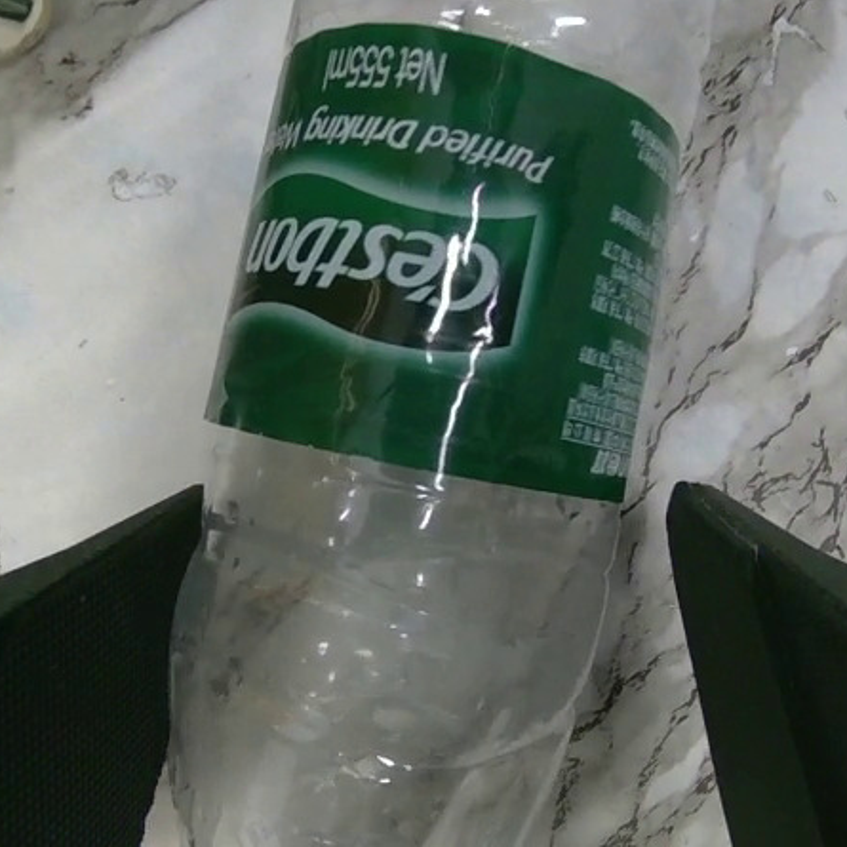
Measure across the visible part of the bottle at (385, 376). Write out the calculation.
Physical size ≈ 5.9 cm
Edge pixels: (221, 346), (635, 422)
Apparent size = √((635 - 221)² + (422 - 346)²) = 421 px
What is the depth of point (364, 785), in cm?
11.0
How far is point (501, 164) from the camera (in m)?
0.103
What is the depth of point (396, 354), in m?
0.101
